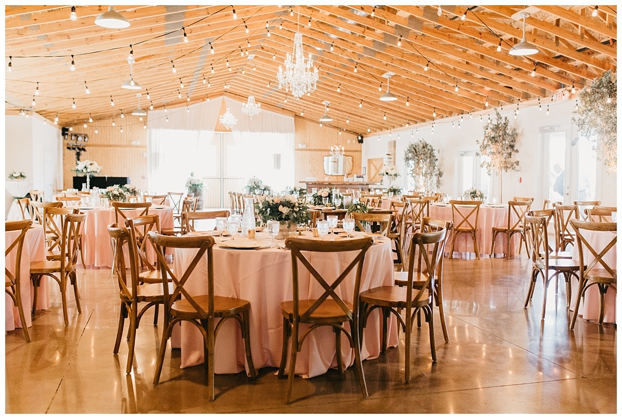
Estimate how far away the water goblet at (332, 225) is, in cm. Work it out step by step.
Opposite edges: (332, 215), (332, 233)
Real size ≈ 14.1 cm
Size in pixels = 233 - 215 = 18 px
Focal length ≈ 520 px
Distance from the camera = focal length * real size / size in pixels = 520 * 14.1 / 18 = 407.3 cm
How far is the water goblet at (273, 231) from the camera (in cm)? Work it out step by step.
Opposite edges: (273, 220), (273, 239)
Real size ≈ 13.4 cm
Size in pixels = 239 - 220 = 19 px
Distance from the camera = focal length * real size / size in pixels = 520 * 13.4 / 19 = 366.7 cm
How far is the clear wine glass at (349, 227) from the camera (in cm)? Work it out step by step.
Opposite edges: (348, 218), (348, 237)
Real size ≈ 14.5 cm
Size in pixels = 237 - 218 = 19 px
Distance from the camera = focal length * real size / size in pixels = 520 * 14.5 / 19 = 396.8 cm
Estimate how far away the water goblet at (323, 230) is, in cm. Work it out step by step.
Opposite edges: (322, 220), (322, 238)
Real size ≈ 13.5 cm
Size in pixels = 238 - 220 = 18 px
Distance from the camera = focal length * real size / size in pixels = 520 * 13.5 / 18 = 390.0 cm
